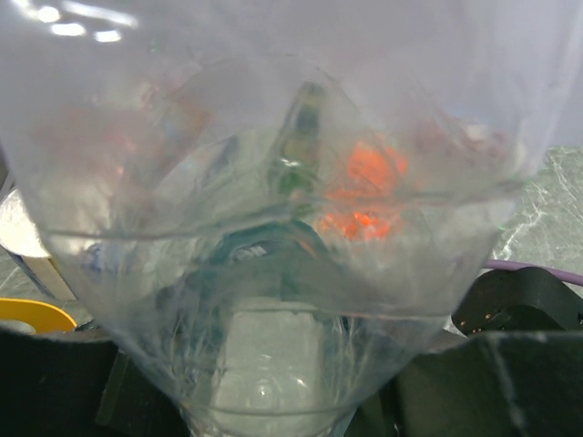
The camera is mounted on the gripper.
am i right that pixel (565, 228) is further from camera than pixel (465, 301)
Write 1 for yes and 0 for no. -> 1
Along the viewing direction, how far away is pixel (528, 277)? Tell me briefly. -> 230 mm, roughly.
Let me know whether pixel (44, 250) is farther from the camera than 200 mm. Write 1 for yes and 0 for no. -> 1
